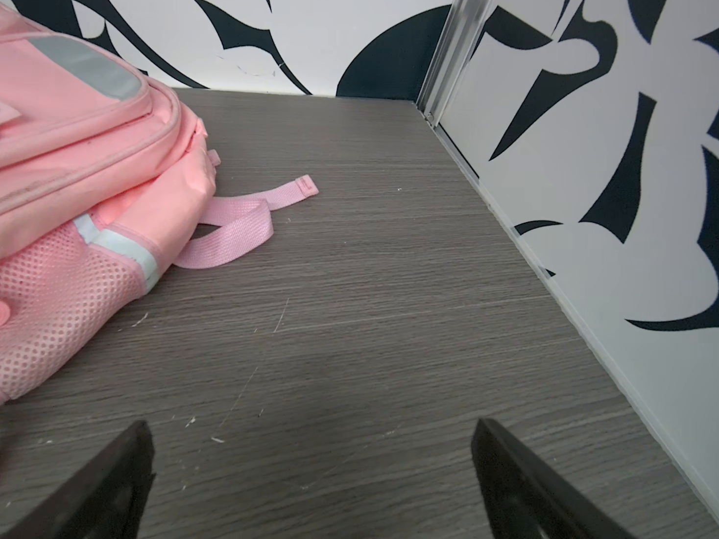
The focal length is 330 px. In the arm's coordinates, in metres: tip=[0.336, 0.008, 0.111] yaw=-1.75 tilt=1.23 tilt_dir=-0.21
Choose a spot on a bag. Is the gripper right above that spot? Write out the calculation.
Bag: pixel (41, 164)
Spot straight below the gripper: (294, 498)
Error right in the image: about -0.151 m
Error up in the image: about 0.131 m
Image right, in the arm's axes = (cos(yaw), sin(yaw)) = (cos(-1.75), sin(-1.75)) = (-0.178, -0.984)
Image up, in the arm's axes = (-sin(yaw), cos(yaw)) = (0.984, -0.178)
Move = error right * image right + error up * image up = -0.151 * (-0.178, -0.984) + 0.131 * (0.984, -0.178) = (0.156, 0.125) m
New position = tip + move = (0.336, 0.008) + (0.156, 0.125) = (0.492, 0.133) m
Distance to move = sqrt(0.156^2 + 0.125^2) = 0.200 m
Lined up (within 0.02 m)? 0.200 >= 0.02, so no
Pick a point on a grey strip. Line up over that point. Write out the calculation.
Grey strip: pixel (83, 62)
Spot straight below the gripper: (294, 498)
Error right in the image: about -0.163 m
Error up in the image: about 0.222 m
Image right, in the arm's axes = (cos(yaw), sin(yaw)) = (cos(-1.75), sin(-1.75)) = (-0.178, -0.984)
Image up, in the arm's axes = (-sin(yaw), cos(yaw)) = (0.984, -0.178)
Move = error right * image right + error up * image up = -0.163 * (-0.178, -0.984) + 0.222 * (0.984, -0.178) = (0.247, 0.121) m
New position = tip + move = (0.336, 0.008) + (0.247, 0.121) = (0.583, 0.129) m
Distance to move = sqrt(0.247^2 + 0.121^2) = 0.275 m
Already lined up (within 0.02 m)? 0.275 >= 0.02, so no
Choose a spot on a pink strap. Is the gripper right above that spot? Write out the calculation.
Pink strap: pixel (237, 234)
Spot straight below the gripper: (294, 498)
Error right in the image: about -0.050 m
Error up in the image: about 0.144 m
Image right, in the arm's axes = (cos(yaw), sin(yaw)) = (cos(-1.75), sin(-1.75)) = (-0.178, -0.984)
Image up, in the arm's axes = (-sin(yaw), cos(yaw)) = (0.984, -0.178)
Move = error right * image right + error up * image up = -0.050 * (-0.178, -0.984) + 0.144 * (0.984, -0.178) = (0.151, 0.024) m
New position = tip + move = (0.336, 0.008) + (0.151, 0.024) = (0.487, 0.032) m
Distance to move = sqrt(0.151^2 + 0.024^2) = 0.153 m
Lined up (within 0.02 m)? 0.153 >= 0.02, so no
